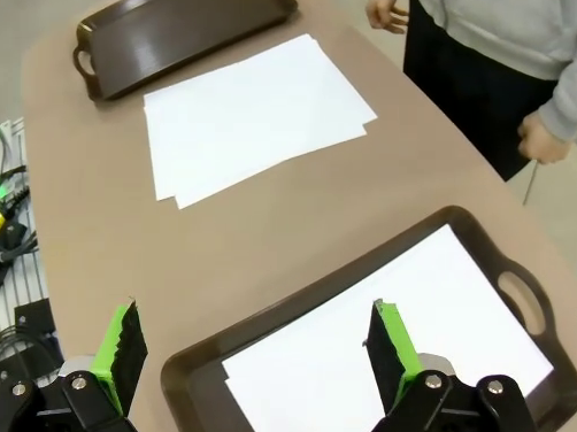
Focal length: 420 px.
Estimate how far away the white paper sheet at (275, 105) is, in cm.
62.5
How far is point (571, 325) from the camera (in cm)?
36.1
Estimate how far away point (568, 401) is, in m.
0.309
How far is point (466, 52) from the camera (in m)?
0.608
